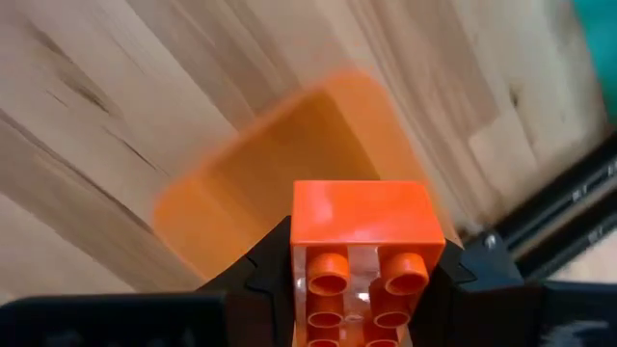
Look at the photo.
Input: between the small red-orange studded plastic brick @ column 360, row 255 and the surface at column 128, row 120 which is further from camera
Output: the surface at column 128, row 120
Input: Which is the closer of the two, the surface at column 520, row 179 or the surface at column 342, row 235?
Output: the surface at column 342, row 235
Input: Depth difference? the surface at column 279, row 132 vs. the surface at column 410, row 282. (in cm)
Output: 14.1 centimeters
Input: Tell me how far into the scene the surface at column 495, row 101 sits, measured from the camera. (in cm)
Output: 23.7 centimeters
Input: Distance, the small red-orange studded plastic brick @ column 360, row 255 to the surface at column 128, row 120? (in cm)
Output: 17.9 centimeters
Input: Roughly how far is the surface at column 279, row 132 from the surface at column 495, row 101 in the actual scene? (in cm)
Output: 16.6 centimeters
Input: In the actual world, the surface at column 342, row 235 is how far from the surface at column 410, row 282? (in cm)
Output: 1.8 centimeters
